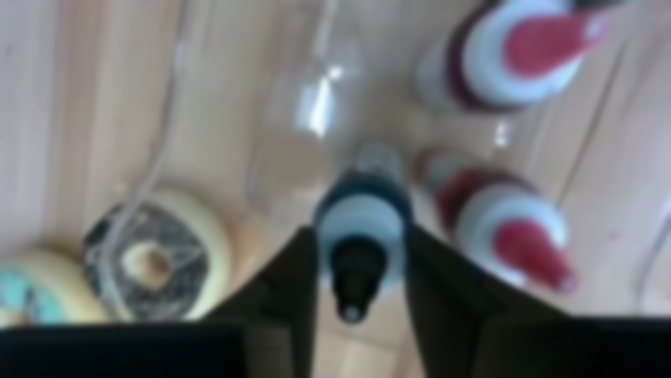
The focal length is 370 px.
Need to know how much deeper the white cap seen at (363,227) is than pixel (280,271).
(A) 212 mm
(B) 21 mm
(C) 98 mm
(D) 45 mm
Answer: (B) 21 mm
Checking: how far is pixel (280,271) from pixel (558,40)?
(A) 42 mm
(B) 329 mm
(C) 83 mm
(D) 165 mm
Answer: (C) 83 mm
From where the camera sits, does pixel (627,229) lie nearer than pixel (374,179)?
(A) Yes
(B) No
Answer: (B) No
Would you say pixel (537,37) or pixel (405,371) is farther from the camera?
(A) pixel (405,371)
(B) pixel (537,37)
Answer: (A) pixel (405,371)
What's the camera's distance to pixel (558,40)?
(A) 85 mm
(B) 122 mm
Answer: (A) 85 mm
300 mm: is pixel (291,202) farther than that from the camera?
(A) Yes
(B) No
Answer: (B) No
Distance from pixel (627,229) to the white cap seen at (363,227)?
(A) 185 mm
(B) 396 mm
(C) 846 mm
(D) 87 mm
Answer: (A) 185 mm
